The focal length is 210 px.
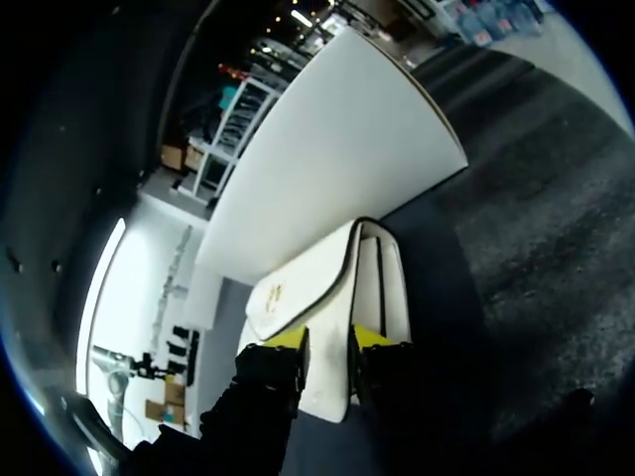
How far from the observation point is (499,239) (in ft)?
0.344

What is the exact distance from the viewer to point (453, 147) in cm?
13.2

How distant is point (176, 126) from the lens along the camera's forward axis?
2.115m

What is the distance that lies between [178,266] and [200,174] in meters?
1.593

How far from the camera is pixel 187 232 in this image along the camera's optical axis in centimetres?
231.7

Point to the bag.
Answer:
(328,278)

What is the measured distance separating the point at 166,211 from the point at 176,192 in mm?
389

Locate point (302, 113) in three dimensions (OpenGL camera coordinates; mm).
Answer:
(-18, 91, -122)

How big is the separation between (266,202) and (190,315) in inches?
31.57

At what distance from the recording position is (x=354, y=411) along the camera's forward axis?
13.4 cm

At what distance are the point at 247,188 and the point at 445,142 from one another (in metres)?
0.174

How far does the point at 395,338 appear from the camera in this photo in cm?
12.3

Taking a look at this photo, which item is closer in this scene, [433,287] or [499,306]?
[499,306]

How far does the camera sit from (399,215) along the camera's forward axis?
19.1 cm

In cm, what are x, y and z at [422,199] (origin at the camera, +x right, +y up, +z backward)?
(8.5, 4.3, -17.4)

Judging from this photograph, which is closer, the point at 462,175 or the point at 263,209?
the point at 462,175

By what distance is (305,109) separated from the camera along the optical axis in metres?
0.120

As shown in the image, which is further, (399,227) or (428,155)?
(399,227)
